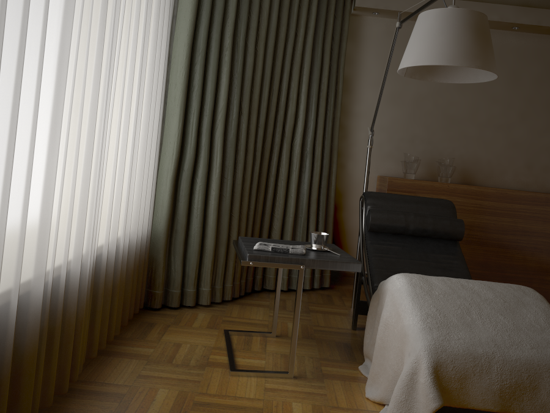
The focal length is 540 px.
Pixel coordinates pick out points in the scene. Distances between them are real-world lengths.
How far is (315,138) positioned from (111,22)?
2.19 metres

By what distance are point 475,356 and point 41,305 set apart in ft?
4.62

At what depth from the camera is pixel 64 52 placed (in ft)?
5.21

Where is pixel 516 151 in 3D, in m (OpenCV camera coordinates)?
(1.95, -0.44, 4.31)

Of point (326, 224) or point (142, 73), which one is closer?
point (142, 73)

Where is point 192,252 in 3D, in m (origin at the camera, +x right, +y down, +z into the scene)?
(-0.49, 0.27, 3.26)

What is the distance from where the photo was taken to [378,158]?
4325 mm

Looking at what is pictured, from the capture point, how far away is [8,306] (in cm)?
148

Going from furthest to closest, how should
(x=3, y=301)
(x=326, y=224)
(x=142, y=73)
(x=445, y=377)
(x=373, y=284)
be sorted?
(x=326, y=224), (x=373, y=284), (x=142, y=73), (x=445, y=377), (x=3, y=301)

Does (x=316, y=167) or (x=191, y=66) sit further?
(x=316, y=167)

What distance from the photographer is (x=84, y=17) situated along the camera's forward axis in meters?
1.76

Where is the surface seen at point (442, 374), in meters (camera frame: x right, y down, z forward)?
(0.56, 0.55, 1.85)

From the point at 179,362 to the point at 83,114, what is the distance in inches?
46.9

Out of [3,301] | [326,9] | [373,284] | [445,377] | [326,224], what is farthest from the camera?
[326,224]

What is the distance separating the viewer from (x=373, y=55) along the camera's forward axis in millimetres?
4256

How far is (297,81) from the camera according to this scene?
3.74 meters

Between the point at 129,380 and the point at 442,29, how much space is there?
196cm

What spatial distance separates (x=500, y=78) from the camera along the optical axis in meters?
4.27

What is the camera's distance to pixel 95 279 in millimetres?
2282

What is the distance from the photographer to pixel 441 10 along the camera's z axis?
2.31 meters

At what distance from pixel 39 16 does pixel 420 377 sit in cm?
162

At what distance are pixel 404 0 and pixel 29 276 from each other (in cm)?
342

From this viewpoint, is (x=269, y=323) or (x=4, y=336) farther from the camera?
(x=269, y=323)
